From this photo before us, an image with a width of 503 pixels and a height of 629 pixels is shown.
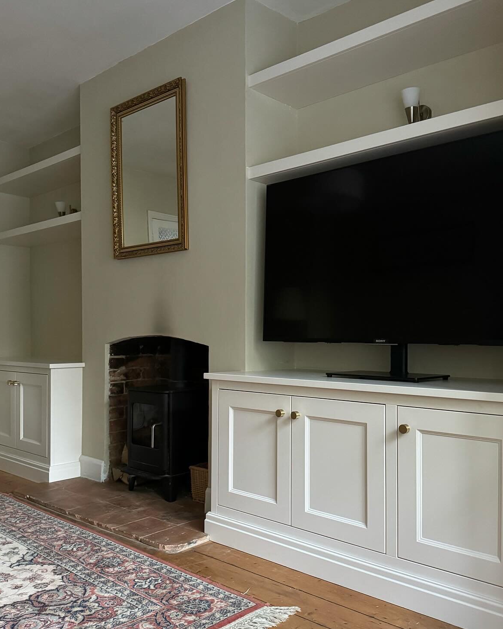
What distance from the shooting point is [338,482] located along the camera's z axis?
238 cm

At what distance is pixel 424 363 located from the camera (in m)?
2.79

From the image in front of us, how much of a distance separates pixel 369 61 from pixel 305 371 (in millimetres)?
1551

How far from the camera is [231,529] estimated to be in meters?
2.77

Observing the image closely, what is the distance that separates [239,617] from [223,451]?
0.90m

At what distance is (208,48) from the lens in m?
3.31

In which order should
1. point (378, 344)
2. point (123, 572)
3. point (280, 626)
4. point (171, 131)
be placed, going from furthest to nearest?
point (171, 131) > point (378, 344) > point (123, 572) > point (280, 626)

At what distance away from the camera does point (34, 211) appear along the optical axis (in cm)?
571

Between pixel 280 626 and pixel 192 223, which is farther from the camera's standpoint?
pixel 192 223

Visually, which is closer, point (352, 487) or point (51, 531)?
point (352, 487)

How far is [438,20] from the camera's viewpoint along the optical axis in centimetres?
242

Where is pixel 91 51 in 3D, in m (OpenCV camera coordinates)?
(-1.00, -1.65, 3.74)

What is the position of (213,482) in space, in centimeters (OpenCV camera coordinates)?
(-19, 83, 291)

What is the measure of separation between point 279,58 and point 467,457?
2365mm

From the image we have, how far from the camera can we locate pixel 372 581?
2.23 m

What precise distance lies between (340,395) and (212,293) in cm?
114

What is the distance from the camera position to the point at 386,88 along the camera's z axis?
3.00 metres

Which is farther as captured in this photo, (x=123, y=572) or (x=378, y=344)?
(x=378, y=344)

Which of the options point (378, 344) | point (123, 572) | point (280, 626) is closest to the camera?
point (280, 626)

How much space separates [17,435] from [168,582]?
2.45 m

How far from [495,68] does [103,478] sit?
3.33 meters

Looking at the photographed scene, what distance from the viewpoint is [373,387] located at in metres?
2.25

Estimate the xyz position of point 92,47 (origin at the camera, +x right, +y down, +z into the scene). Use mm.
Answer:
(-981, -1648, 3690)
